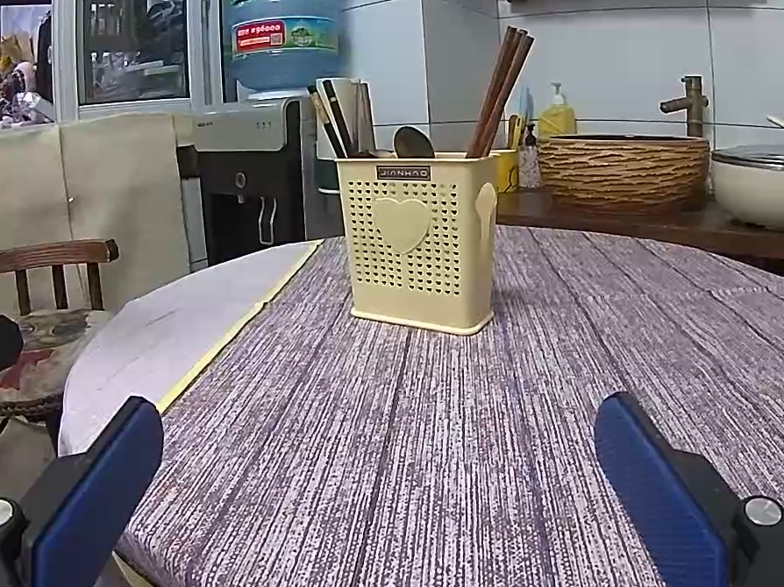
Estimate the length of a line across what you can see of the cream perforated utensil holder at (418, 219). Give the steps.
Actual size ≈ 13.5 cm
Opposite edges: (347, 249), (492, 242)
Size in pixels = sqrt((492 - 347)^2 + (249 - 242)^2) = 145 px
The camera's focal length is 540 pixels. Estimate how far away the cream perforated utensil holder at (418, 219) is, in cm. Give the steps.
Distance = focal length * actual size / size in pixels = 540 * 13.5 / 145 = 50.3 cm
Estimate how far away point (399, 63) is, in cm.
117.4
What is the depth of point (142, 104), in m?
1.171
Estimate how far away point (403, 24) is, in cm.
114.4
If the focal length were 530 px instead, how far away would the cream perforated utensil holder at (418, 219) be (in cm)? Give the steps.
Distance = focal length * actual size / size in pixels = 530 * 13.5 / 145 = 49.3 cm
